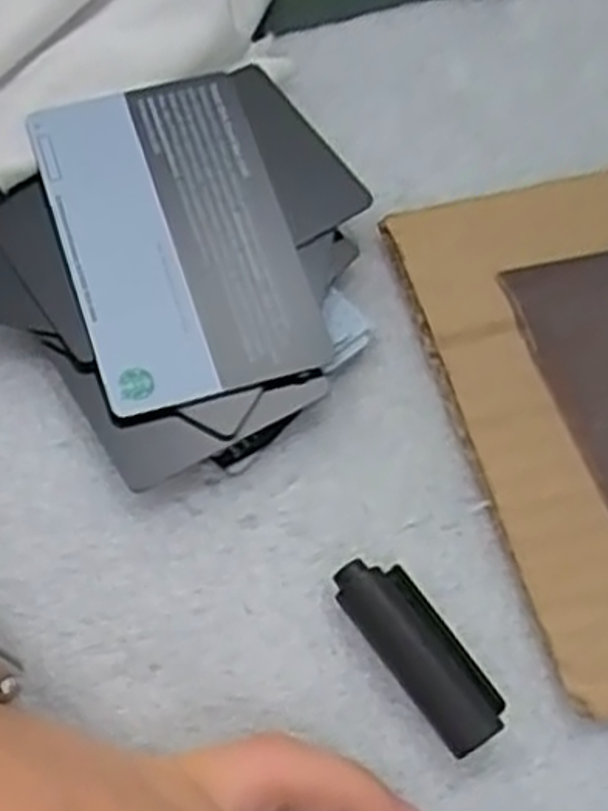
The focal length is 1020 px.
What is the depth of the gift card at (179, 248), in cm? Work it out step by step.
Endpoints: (137, 91), (227, 392)
Real span ≈ 7.5 cm
Apparent span = √((227 - 137)² + (392 - 91)²) = 314 px
Distance = focal length × real span / apparent span = 1020 × 7.5 / 314 = 24.4 cm
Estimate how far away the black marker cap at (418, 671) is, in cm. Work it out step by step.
Endpoints: (352, 560), (488, 740)
Real span ≈ 4.8 cm
Apparent span = √((488 - 352)² + (740 - 560)²) = 226 px
Distance = focal length × real span / apparent span = 1020 × 4.8 / 226 = 21.7 cm
